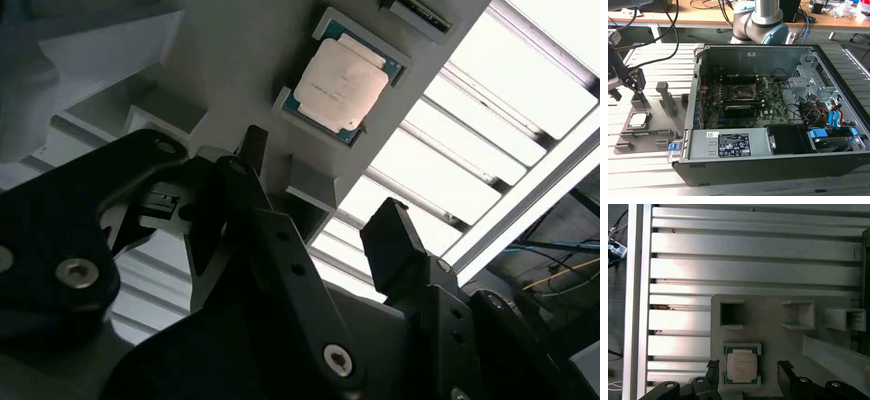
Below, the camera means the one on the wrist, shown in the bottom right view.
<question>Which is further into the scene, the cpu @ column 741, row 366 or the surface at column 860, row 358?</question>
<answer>The cpu @ column 741, row 366.</answer>
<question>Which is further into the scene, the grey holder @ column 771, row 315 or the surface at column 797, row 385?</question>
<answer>The grey holder @ column 771, row 315.</answer>
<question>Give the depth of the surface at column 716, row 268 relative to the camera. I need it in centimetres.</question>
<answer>Approx. 25.0 centimetres.</answer>
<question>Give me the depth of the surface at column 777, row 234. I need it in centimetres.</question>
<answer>Approx. 25.3 centimetres.</answer>
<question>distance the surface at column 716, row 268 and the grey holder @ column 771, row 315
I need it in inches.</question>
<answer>Approx. 4.4 inches.</answer>
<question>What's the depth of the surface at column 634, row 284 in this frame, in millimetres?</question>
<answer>Approx. 245 millimetres.</answer>
